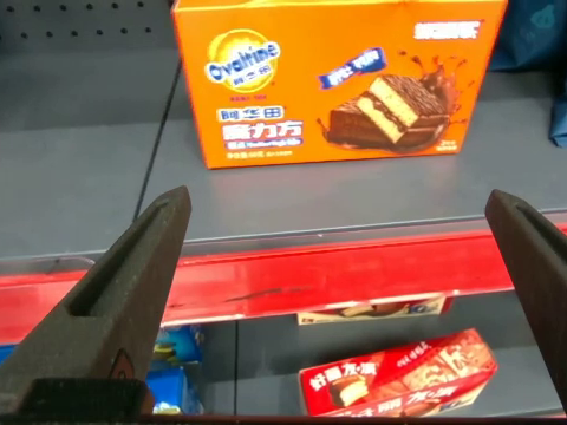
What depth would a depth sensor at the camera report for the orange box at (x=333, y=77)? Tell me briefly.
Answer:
In this image, the depth of the orange box at (x=333, y=77) is roughly 230 mm.
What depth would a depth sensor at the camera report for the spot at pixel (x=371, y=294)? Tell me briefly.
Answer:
In this image, the depth of the spot at pixel (x=371, y=294) is roughly 235 mm.
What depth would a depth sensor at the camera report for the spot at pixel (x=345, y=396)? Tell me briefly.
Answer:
In this image, the depth of the spot at pixel (x=345, y=396) is roughly 455 mm.
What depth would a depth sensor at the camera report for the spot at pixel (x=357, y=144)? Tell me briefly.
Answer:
In this image, the depth of the spot at pixel (x=357, y=144) is roughly 262 mm.
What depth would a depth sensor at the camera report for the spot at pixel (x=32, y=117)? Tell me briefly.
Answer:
In this image, the depth of the spot at pixel (x=32, y=117) is roughly 332 mm.
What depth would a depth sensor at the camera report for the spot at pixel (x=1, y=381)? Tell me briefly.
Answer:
In this image, the depth of the spot at pixel (x=1, y=381) is roughly 64 mm.
